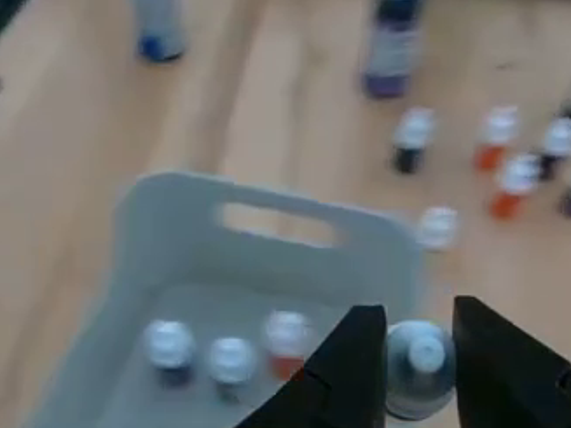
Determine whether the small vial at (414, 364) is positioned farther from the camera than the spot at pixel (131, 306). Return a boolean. False
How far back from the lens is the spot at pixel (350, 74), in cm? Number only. 43.1
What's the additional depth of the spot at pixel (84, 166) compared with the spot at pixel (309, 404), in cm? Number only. 29.8
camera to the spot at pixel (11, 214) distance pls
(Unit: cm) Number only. 33.8
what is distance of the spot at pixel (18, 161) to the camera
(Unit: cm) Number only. 36.4
